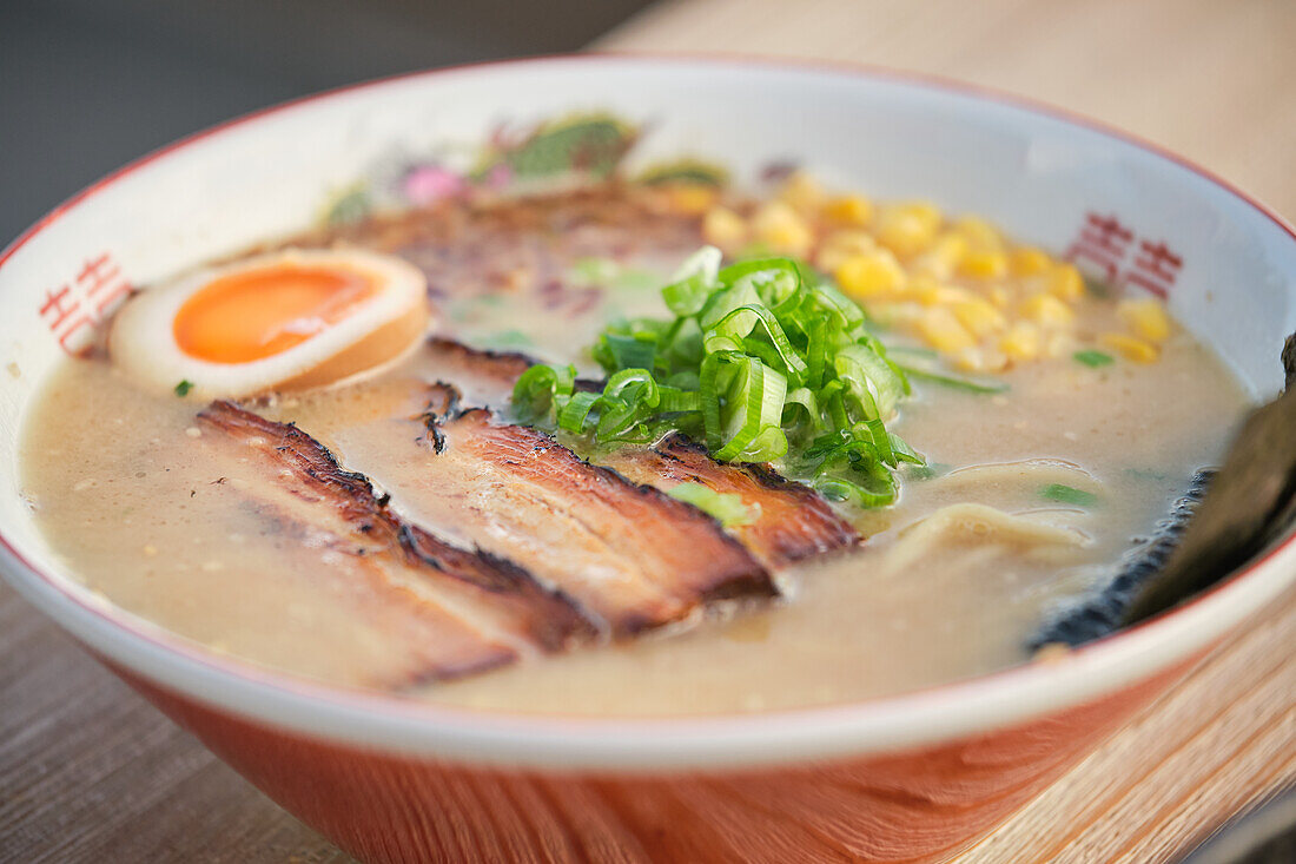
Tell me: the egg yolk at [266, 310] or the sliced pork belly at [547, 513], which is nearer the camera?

The sliced pork belly.

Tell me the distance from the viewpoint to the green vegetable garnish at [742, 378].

276mm.

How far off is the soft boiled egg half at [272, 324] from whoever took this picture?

312mm.

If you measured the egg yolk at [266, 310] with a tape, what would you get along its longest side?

35mm.

